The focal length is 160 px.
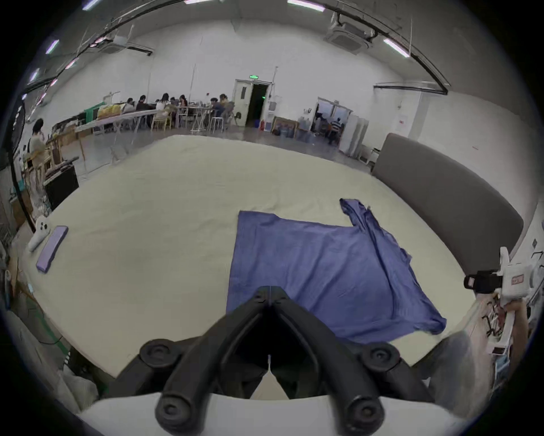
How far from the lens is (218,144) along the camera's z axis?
102.2 cm

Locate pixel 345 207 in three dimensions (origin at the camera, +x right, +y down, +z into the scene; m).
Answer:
(0.300, -0.045, 0.610)

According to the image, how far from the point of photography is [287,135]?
6.00 meters

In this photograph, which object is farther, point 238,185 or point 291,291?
point 238,185

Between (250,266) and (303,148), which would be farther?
(303,148)

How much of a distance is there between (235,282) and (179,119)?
19.950ft

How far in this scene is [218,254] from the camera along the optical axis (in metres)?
0.32

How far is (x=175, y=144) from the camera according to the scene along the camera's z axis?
2.944ft

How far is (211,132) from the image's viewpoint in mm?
4141

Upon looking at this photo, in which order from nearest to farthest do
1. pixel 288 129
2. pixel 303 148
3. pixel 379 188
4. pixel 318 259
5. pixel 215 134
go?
pixel 318 259
pixel 379 188
pixel 215 134
pixel 303 148
pixel 288 129

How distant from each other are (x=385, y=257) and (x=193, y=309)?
0.51m

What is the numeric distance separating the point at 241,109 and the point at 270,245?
23.965 ft

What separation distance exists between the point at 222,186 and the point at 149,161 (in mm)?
474

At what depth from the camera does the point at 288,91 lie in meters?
5.37

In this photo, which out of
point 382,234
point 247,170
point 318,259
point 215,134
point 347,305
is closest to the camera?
point 347,305

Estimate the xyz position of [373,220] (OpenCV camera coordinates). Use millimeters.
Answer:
(383, 6, 535)

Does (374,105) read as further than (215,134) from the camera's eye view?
Yes

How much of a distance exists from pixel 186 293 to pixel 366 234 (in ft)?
1.74

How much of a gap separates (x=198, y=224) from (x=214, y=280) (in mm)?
158

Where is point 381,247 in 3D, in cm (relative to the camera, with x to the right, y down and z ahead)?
(34.8, 9.1, 43.2)

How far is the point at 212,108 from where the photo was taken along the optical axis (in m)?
4.07

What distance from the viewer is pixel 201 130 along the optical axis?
4.21m

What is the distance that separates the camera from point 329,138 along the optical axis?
7006 millimetres
